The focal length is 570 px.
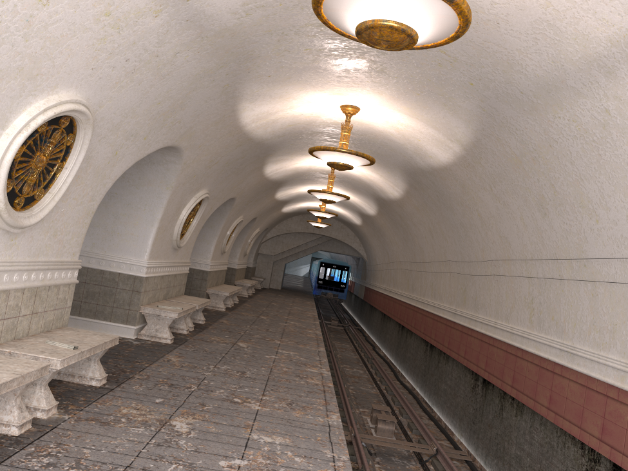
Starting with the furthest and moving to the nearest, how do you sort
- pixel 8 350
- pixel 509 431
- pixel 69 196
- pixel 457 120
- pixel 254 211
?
pixel 254 211 → pixel 509 431 → pixel 457 120 → pixel 69 196 → pixel 8 350

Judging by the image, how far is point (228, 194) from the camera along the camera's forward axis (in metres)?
12.7

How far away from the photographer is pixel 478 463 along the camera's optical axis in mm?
8840

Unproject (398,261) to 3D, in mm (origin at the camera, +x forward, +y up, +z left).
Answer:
(18469, -833, -2730)

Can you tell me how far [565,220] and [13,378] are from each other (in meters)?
5.52

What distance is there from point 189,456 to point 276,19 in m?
3.90

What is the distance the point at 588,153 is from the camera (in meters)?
5.28

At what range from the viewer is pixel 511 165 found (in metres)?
6.98

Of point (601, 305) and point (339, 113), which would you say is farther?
point (339, 113)

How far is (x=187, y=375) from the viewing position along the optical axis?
23.3 ft

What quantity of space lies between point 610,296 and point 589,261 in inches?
19.6

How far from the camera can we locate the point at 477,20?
4854 mm

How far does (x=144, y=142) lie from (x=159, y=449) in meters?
3.50

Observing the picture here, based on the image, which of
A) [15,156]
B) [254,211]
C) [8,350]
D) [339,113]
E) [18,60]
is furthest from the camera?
[254,211]

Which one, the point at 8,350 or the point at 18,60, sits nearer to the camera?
the point at 18,60

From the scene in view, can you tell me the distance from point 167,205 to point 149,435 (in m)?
4.85

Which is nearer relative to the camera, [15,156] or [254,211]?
[15,156]

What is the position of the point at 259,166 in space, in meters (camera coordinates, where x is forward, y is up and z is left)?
(12.18, 1.47, 1.15)

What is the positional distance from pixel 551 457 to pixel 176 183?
6287 millimetres

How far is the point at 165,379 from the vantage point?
22.0 ft

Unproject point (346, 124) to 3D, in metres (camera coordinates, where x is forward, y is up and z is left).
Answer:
(8.41, 1.63, -0.47)

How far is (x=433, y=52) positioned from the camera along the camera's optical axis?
5.79 m

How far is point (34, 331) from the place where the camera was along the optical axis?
5502 millimetres
